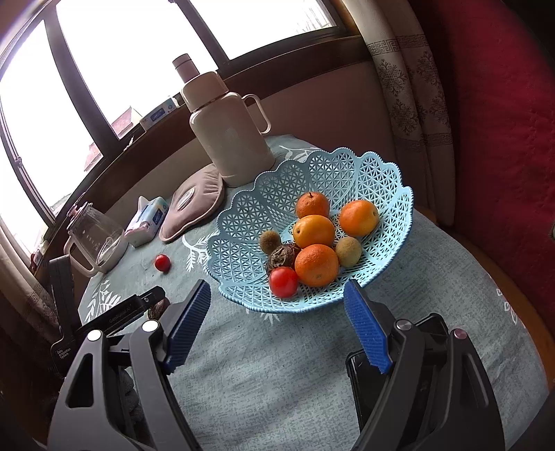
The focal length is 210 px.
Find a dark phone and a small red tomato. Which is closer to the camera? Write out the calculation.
Dark phone: at (367, 379), depth ≈ 10.9 cm
Small red tomato: at (284, 281), depth ≈ 17.7 cm
Comparison: 10.9 < 17.7
Answer: dark phone
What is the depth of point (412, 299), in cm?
13.7
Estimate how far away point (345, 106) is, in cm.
66.4
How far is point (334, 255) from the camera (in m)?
0.180
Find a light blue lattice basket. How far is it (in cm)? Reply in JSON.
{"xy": [340, 174], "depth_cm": 25.9}
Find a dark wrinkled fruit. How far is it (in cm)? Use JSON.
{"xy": [284, 256], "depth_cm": 20.4}
